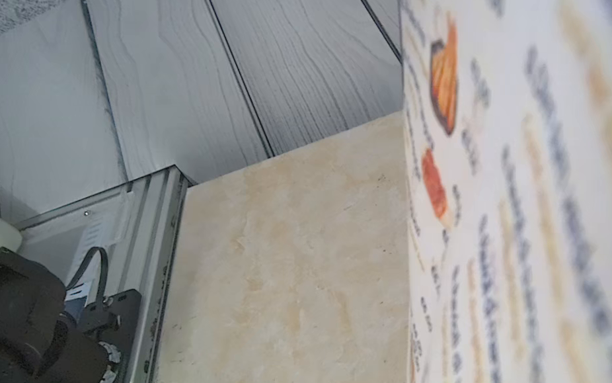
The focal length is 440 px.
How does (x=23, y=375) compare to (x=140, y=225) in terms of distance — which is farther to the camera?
(x=140, y=225)

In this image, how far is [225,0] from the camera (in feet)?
1.83

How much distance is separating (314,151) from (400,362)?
311mm

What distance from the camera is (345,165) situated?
0.56m

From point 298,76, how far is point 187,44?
128 mm

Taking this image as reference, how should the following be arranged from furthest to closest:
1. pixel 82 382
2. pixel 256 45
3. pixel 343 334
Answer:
1. pixel 256 45
2. pixel 82 382
3. pixel 343 334

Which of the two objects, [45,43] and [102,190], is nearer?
[45,43]

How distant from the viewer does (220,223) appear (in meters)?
0.58

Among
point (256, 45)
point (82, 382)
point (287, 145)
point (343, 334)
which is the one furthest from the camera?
point (287, 145)

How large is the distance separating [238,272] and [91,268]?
0.644ft

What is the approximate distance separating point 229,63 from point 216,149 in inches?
4.73

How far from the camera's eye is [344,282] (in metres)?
0.44

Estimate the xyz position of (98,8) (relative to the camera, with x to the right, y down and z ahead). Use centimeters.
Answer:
(-21.1, -17.5, 57.0)

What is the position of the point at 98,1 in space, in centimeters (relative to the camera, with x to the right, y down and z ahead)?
(-20.8, -18.1, 56.6)

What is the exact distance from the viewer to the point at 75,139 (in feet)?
2.17

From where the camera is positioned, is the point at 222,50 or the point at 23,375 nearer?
the point at 23,375

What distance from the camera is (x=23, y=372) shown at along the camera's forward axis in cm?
40.2

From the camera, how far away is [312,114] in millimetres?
633

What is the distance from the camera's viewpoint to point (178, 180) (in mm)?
674

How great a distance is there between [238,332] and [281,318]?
46 mm

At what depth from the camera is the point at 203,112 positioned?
636 mm

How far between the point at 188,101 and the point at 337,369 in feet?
1.27

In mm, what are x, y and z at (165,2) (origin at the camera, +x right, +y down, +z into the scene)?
(-142, -184, 562)
